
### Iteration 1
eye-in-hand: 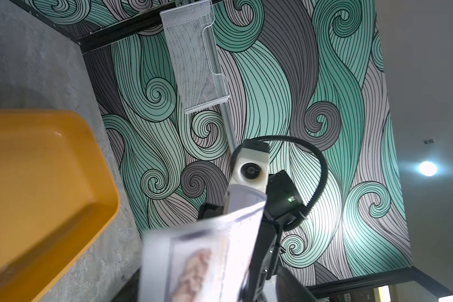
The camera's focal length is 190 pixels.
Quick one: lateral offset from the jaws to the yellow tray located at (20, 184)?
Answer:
left 35.2 centimetres

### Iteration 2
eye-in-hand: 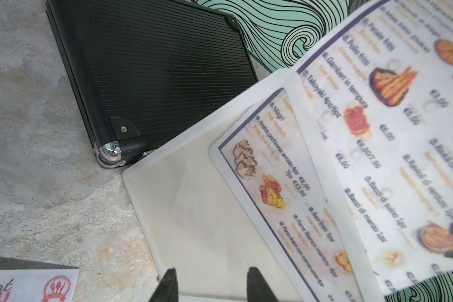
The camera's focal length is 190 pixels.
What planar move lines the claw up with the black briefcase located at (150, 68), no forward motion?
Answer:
left 7.8 centimetres and up 8.4 centimetres
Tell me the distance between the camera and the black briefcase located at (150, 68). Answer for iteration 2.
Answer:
about 23.6 centimetres
